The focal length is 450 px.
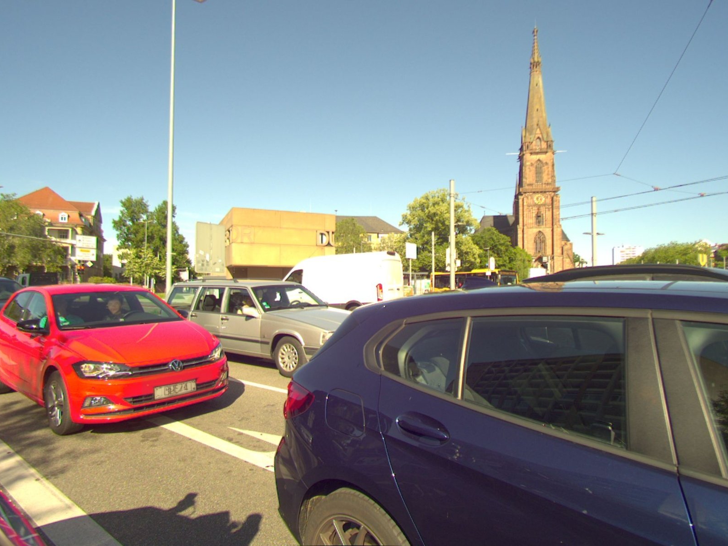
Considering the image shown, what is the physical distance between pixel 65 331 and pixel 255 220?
34416 millimetres

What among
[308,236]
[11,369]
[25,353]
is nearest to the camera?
[25,353]

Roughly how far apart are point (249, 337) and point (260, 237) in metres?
32.0

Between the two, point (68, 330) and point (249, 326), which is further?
point (249, 326)

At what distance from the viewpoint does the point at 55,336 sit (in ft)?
14.9

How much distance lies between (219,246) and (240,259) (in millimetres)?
22946

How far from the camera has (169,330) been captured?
4.98 metres

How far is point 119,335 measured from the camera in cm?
457

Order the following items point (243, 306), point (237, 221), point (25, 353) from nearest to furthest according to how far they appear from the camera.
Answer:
point (25, 353) < point (243, 306) < point (237, 221)

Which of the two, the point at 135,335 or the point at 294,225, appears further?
the point at 294,225

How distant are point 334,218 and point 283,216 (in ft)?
15.2

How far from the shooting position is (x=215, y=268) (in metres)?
15.0

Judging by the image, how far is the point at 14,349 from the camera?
16.6 ft

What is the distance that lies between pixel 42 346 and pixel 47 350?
107 millimetres

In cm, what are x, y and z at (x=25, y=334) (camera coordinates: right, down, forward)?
(-386, 67, 508)

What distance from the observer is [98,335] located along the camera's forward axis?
4571 millimetres

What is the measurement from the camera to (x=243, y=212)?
37.6m

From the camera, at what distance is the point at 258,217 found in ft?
125

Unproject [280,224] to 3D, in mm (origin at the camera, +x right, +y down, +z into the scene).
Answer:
(-7173, -4026, 38861)

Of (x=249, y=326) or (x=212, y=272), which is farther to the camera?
(x=212, y=272)

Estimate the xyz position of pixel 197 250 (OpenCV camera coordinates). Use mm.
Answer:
(-5343, -701, 14435)

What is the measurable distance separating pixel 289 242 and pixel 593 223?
2335 centimetres

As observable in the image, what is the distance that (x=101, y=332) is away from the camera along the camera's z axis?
464 cm
